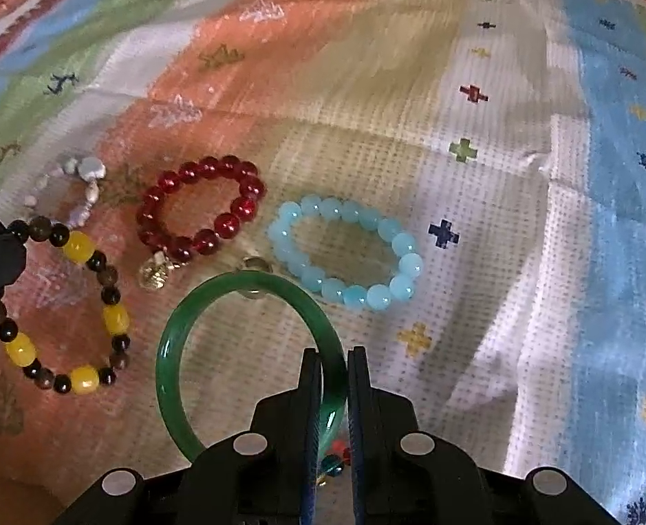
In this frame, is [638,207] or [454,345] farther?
[638,207]

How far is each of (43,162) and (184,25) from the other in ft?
0.566

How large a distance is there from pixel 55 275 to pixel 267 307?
130mm

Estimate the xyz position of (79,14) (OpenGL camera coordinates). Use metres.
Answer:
(-0.286, 0.286, -0.368)

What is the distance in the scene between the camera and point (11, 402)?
0.174 metres

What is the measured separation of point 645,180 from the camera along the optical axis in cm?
22.2

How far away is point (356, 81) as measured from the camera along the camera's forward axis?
0.267 metres

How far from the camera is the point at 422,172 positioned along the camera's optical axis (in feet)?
0.746

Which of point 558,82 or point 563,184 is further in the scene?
point 558,82

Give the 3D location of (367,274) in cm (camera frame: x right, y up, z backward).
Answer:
(2.1, -0.6, -20.3)

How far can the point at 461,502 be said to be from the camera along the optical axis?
0.061 meters

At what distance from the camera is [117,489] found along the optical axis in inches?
2.47

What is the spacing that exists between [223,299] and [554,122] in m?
0.233

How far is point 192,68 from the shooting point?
0.955 feet

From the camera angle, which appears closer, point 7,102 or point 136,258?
point 136,258

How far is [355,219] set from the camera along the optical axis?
0.216m

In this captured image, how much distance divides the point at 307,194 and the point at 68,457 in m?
0.187

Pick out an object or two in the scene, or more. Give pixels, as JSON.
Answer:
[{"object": "yellow-and-dark bead bracelet", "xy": [67, 309]}, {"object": "green bangle", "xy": [177, 357]}]
